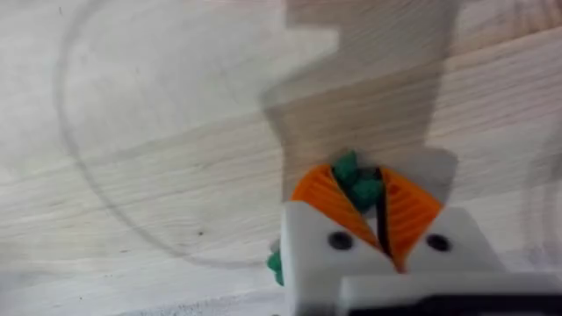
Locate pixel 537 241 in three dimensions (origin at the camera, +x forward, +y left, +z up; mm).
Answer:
(212, -172, -54)

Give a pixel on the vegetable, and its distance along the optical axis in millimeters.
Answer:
[353, 179], 195 millimeters

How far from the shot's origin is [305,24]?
6.78 inches

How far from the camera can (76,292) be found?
274 mm

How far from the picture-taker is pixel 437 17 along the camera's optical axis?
0.165 meters

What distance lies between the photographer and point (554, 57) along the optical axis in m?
0.167

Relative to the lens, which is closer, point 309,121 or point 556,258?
point 309,121

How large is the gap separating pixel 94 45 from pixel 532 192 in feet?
0.921

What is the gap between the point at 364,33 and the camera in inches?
6.75

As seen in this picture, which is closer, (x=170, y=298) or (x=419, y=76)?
(x=419, y=76)

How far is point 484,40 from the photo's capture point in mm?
167

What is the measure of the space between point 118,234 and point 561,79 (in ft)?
0.984

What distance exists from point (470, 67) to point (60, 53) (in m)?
0.236

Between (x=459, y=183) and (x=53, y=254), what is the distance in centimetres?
30.8

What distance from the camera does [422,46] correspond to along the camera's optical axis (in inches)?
6.75

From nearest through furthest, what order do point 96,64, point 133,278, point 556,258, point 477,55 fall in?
point 477,55
point 96,64
point 556,258
point 133,278

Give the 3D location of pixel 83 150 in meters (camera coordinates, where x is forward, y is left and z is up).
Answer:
(0.217, 0.132, 0.007)

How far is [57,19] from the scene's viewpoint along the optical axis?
0.184m
